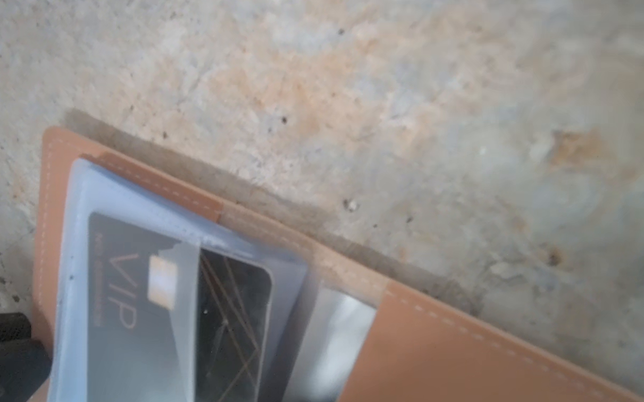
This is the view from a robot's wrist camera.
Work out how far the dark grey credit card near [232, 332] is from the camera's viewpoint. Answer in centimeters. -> 8.5
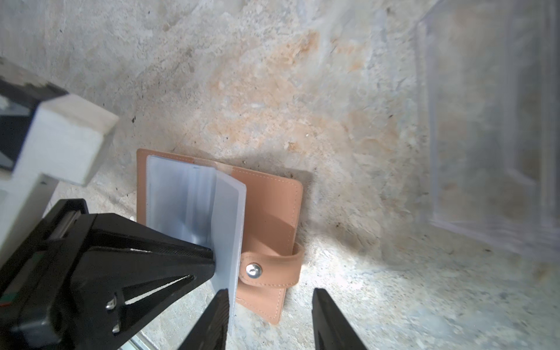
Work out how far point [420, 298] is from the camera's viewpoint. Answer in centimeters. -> 12.2
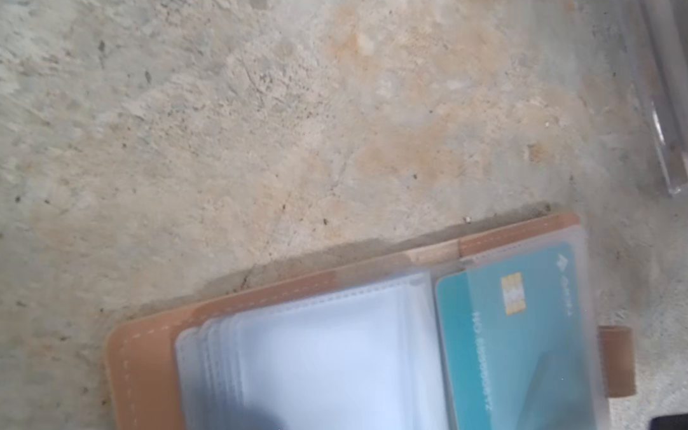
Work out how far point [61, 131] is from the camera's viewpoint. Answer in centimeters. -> 8.0
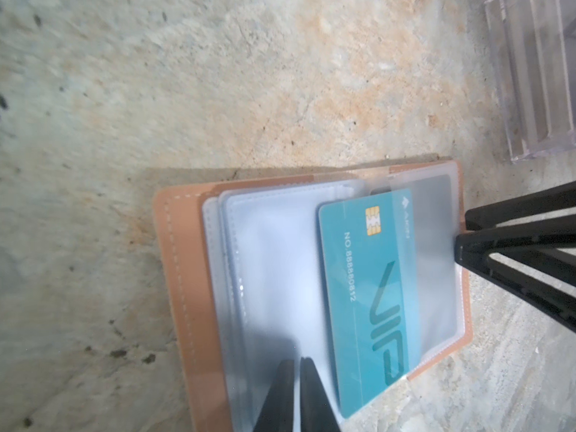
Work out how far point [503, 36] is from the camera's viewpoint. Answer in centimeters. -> 15.8
